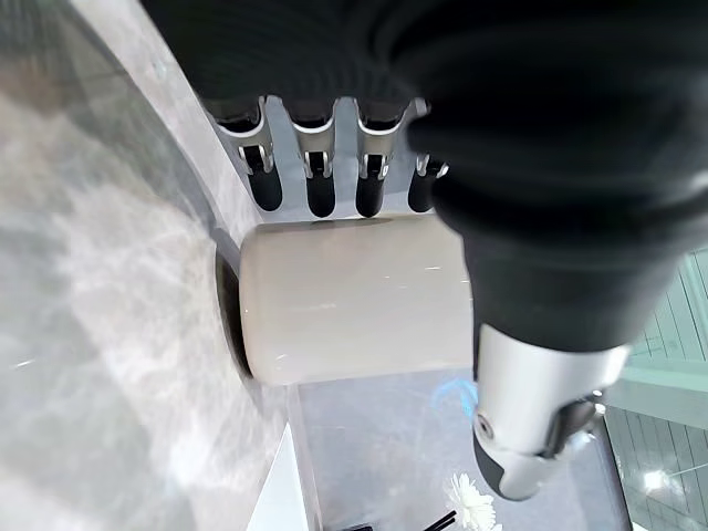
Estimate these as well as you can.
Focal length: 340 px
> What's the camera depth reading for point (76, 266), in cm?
6.1 cm.
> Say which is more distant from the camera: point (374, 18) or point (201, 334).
Point (201, 334).
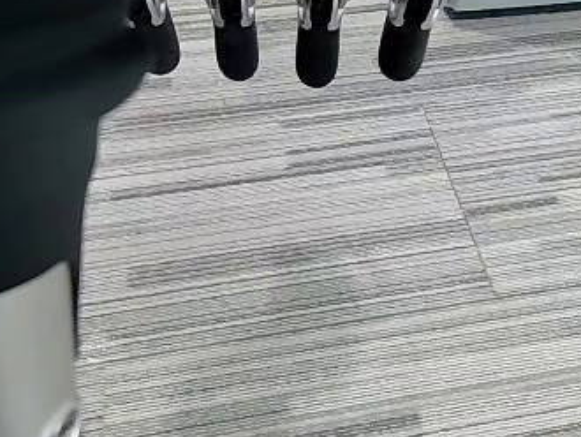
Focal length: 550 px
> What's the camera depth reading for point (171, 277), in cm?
66.7 cm.
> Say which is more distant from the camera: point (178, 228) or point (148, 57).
Point (178, 228).
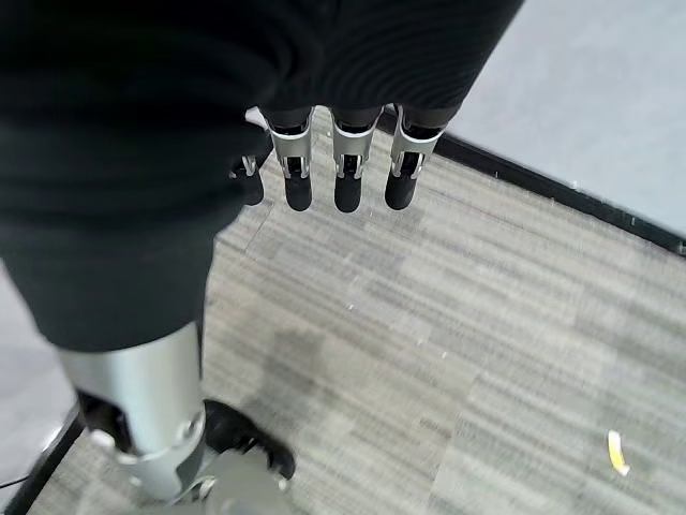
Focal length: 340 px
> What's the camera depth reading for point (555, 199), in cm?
65.8 cm.
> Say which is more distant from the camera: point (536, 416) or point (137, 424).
Point (536, 416).
